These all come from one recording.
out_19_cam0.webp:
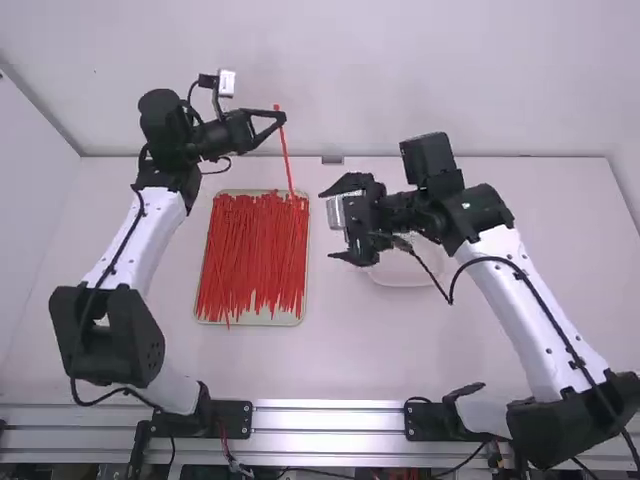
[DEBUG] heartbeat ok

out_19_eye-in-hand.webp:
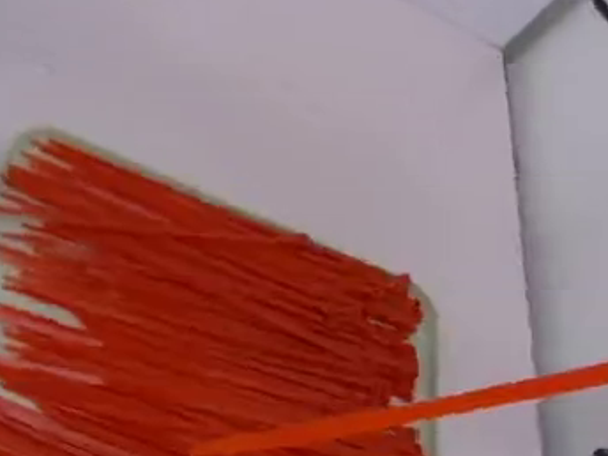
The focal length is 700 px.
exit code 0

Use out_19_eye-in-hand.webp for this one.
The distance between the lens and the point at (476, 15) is 0.883 m.
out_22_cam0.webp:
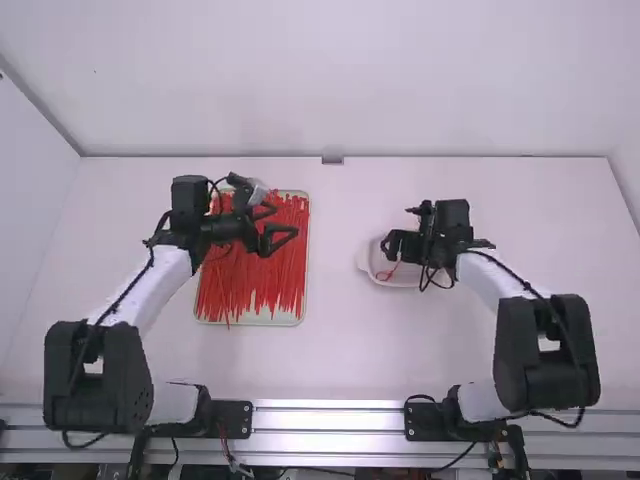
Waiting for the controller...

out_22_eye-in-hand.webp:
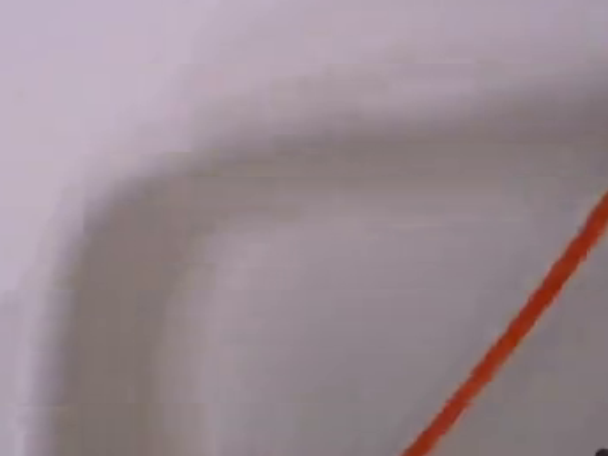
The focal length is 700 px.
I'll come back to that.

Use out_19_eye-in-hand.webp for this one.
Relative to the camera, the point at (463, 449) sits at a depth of 0.570 m.
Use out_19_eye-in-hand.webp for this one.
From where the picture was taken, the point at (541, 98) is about 0.845 m away.
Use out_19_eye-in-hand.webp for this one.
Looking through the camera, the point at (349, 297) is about 0.570 m away.
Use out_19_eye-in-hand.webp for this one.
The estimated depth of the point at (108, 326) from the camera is 0.455 m.
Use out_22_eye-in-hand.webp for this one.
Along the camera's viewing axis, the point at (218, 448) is 0.187 m out.
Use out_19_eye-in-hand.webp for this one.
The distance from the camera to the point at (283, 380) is 0.505 m.
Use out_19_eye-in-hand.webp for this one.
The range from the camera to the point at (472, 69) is 0.866 m.
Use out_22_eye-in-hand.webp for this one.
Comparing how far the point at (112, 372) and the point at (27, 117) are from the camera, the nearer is the point at (112, 372).
